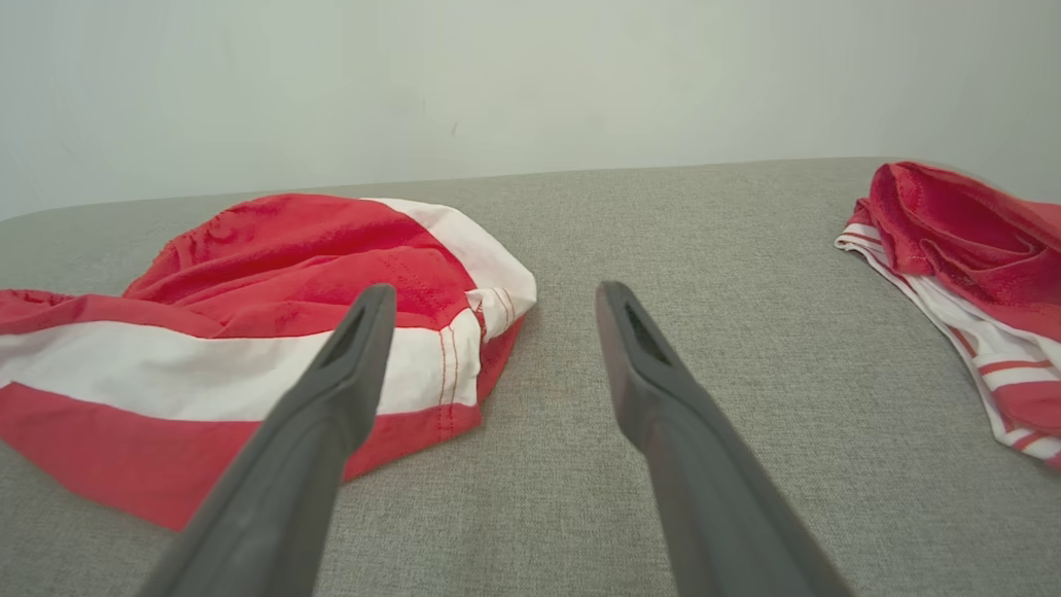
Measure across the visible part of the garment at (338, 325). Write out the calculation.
True span ≈ 25.2 cm
Edge pixels: (8, 443), (518, 262)
Span in pixels = √((518 − 8)² + (443 − 262)²) = 541 px
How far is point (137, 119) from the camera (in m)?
0.684
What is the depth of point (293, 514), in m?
0.063
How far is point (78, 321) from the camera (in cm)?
24.0
